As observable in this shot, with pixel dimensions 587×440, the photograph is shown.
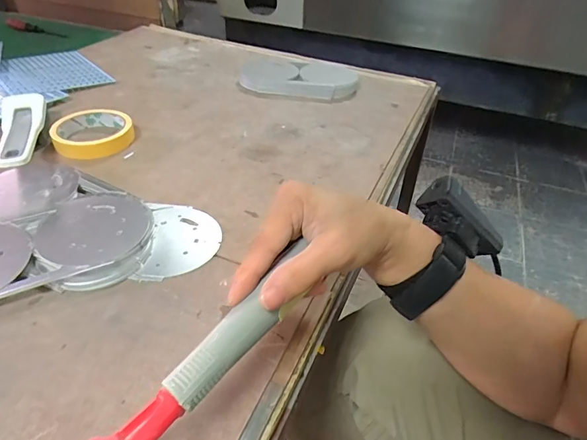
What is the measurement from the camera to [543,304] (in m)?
0.33

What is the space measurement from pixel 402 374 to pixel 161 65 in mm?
660

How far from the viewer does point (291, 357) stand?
0.31m

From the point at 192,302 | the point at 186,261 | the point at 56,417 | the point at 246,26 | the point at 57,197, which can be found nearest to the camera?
the point at 56,417

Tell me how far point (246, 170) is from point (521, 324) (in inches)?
13.00

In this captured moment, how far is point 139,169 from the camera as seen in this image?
1.618 ft

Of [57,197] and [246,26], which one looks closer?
[57,197]

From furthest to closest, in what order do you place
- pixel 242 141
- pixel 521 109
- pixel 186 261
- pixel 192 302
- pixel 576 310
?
pixel 521 109 → pixel 576 310 → pixel 242 141 → pixel 186 261 → pixel 192 302

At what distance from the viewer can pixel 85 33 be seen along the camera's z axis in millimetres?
1027

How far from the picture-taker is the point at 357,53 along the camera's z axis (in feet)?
5.28

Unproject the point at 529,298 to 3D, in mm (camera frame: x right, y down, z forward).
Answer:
(185, 61, 326)

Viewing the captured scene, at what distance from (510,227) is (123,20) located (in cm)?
146.4

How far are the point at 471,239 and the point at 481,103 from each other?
4.618 ft

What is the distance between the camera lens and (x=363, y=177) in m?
0.50

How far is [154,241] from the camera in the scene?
0.39m

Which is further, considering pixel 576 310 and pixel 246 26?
pixel 246 26

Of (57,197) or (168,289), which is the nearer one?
(168,289)

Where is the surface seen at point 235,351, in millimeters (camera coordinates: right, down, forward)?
(-33, 76, 240)

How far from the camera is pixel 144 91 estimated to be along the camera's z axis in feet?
2.19

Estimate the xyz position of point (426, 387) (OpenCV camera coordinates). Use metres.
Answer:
(0.116, 0.147, 0.365)

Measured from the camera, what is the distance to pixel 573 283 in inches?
53.01

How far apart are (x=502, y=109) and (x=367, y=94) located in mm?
1078

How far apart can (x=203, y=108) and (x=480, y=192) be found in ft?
4.60
